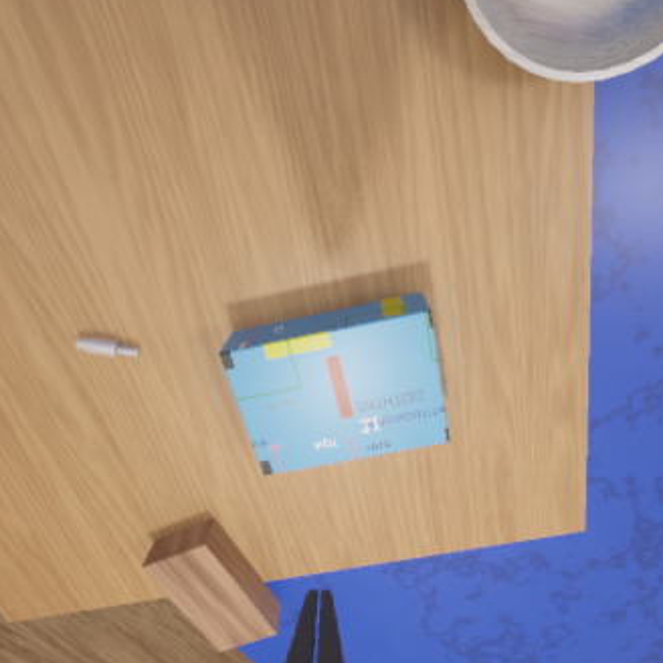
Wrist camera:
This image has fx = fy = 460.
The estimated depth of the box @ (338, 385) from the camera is 226 mm.
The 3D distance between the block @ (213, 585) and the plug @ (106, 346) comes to 167 mm.
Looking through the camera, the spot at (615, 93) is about 209 mm away.
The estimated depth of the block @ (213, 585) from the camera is 286 mm.
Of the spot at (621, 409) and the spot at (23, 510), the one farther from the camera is the spot at (23, 510).
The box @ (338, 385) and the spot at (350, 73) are 138 mm apart.
